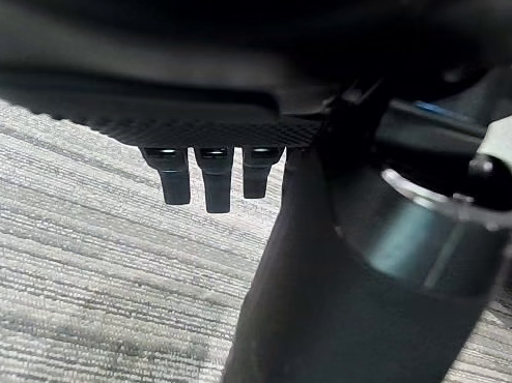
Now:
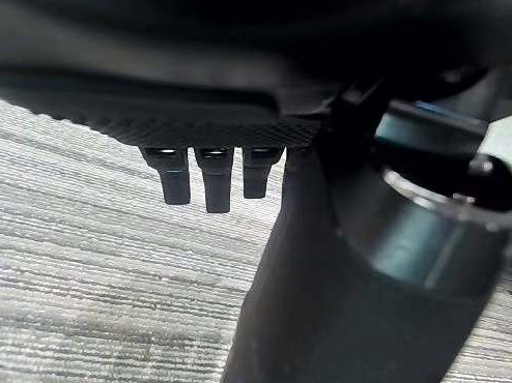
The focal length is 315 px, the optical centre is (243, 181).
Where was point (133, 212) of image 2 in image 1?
[122, 216]
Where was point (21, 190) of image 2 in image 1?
[12, 186]
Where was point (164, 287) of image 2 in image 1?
[142, 295]
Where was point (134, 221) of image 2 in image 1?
[122, 224]
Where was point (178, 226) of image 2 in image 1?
[167, 233]
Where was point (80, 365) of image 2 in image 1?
[42, 369]
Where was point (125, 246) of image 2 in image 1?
[109, 250]
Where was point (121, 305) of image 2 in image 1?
[95, 310]
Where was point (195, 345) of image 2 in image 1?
[166, 358]
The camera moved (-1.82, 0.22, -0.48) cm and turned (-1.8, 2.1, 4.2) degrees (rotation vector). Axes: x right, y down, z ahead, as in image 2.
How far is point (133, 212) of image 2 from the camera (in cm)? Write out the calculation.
In image 1: (122, 216)
Lens distortion: small
Without the rotation = (122, 216) rotated by (1.8, -2.1, -4.2) degrees = (112, 216)
Parallax in x = 112 - 133 = -21 px
Pixels from centre = 112 - 243 = -131 px
Depth = (focal length * move right - pixels from centre * move ahead) / parallax = (315 * (-1.82) - (-131) * (-0.48)) / (-21) = (-573.3 - 62.88) / (-21) = -636.18 / (-21) = 30.3 cm
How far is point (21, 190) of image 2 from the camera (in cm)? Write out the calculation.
In image 1: (12, 186)
Lens distortion: small
Without the rotation = (12, 186) rotated by (1.8, -2.1, -4.2) degrees = (-5, 194)
Parallax in x = -5 - 21 = -26 px
Pixels from centre = -5 - 243 = -248 px
Depth = (focal length * move right - pixels from centre * move ahead) / parallax = (315 * (-1.82) - (-248) * (-0.48)) / (-26) = (-573.3 - 119.04) / (-26) = -692.34 / (-26) = 26.6 cm
